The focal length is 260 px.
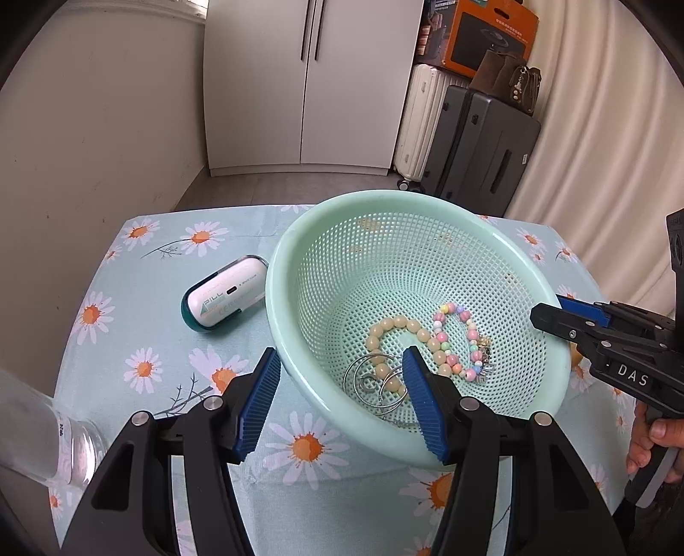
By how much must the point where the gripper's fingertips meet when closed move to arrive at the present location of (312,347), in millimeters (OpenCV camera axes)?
(-20, 4, 35)

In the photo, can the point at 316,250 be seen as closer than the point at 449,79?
Yes

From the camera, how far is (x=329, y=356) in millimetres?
178

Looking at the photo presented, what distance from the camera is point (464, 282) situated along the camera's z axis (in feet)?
0.72

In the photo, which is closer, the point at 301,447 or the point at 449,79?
the point at 301,447

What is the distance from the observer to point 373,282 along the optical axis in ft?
0.72

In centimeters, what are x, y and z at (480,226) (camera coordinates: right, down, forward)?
(12.0, -5.3, 20.6)

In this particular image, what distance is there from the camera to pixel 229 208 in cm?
31.3

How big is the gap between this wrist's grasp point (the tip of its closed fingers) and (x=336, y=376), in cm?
5.0

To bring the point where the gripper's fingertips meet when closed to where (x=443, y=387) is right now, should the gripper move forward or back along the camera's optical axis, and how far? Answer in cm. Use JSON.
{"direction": "back", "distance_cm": 4.6}

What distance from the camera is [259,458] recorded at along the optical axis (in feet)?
0.46

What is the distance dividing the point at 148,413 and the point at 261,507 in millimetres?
112

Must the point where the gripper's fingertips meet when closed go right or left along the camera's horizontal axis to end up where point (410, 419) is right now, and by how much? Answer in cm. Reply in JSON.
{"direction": "right", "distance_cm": 4.6}

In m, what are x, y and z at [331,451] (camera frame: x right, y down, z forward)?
(-0.008, 0.108, 0.151)

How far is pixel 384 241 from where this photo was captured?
0.716 feet

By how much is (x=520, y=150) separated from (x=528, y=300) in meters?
1.06

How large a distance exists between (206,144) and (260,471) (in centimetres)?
145.1

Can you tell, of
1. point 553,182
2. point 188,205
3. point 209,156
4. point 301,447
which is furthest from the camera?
point 209,156

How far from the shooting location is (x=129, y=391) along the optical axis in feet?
0.48

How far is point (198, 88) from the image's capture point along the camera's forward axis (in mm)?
838

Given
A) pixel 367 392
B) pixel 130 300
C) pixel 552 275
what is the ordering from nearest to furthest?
pixel 367 392
pixel 130 300
pixel 552 275

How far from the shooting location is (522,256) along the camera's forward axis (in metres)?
0.18

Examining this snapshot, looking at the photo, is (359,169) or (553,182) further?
(359,169)

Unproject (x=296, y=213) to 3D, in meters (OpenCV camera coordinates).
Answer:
(-0.059, -0.092, 0.318)

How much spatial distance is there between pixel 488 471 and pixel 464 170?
108.4 centimetres

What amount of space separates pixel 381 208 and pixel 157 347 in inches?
8.71

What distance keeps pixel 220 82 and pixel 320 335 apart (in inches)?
52.41
